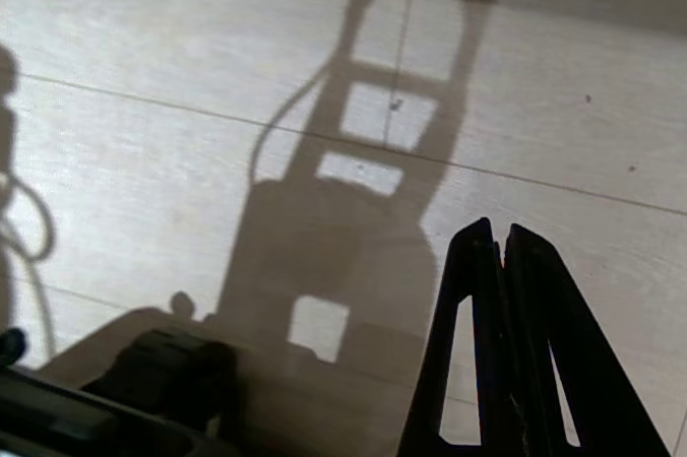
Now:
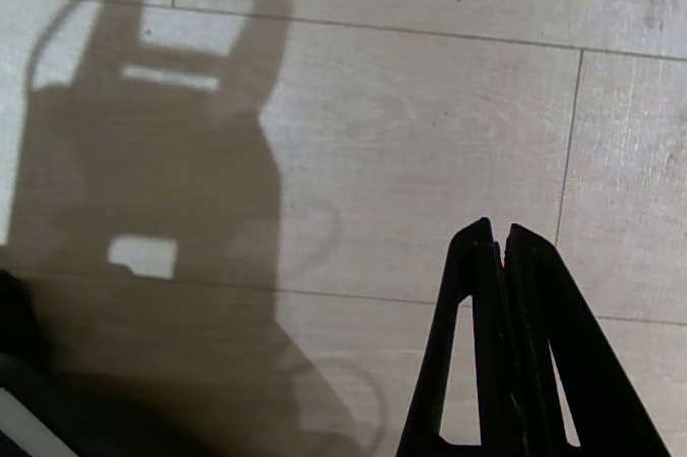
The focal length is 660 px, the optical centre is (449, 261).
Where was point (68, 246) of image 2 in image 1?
[270, 326]
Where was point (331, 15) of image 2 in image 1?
[514, 170]
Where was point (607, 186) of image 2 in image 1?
out of view
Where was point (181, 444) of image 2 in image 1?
out of view
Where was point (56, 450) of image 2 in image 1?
out of view
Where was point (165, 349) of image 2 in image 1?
[331, 423]
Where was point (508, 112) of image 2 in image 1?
[662, 273]
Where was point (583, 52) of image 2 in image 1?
out of view
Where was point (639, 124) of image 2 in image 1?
out of view
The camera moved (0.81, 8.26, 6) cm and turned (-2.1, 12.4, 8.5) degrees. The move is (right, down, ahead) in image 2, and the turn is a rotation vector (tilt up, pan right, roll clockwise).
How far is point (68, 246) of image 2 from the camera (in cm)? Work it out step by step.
In image 1: (270, 326)
Lens distortion: small
Corrected for the turn = (270, 326) rotated by (2.1, -12.4, -8.5) degrees = (117, 345)
Shift in y = 345 - 246 = 99 px
Pixels from centre = 345 - 261 = 84 px
Depth = (focal length × move down - pixels from centre × move ahead) / shift = (660 × 8.26 - 84 × 6) / 99 = (5451.6 - 504) / 99 = 4947.6 / 99 = 50.0 cm
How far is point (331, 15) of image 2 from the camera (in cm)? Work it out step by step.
In image 1: (514, 170)
Lens distortion: small
Corrected for the turn = (514, 170) rotated by (2.1, -12.4, -8.5) degrees = (355, 147)
Shift in y = 147 - 15 = 132 px
Pixels from centre = 147 - 261 = -114 px
Depth = (focal length × move down - pixels from centre × move ahead) / shift = (660 × 8.26 - (-114) × 6) / 132 = (5451.6 - (-684)) / 132 = 6135.6 / 132 = 46.5 cm
